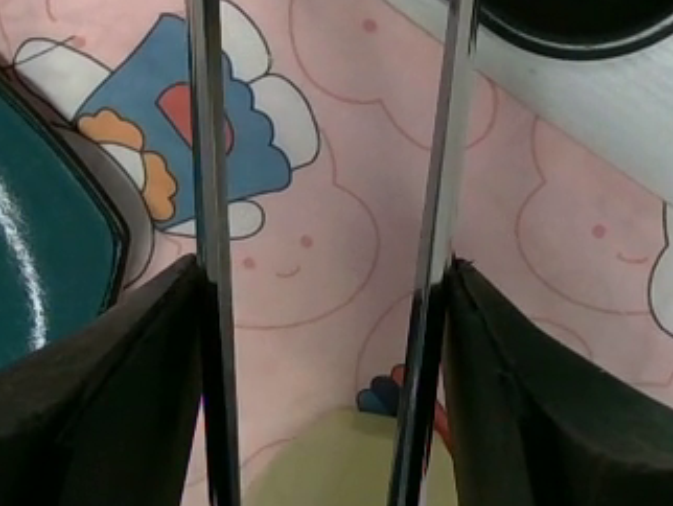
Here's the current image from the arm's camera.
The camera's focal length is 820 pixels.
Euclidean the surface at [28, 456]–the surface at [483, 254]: 19 cm
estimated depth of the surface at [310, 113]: 24 cm
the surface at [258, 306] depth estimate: 27 cm
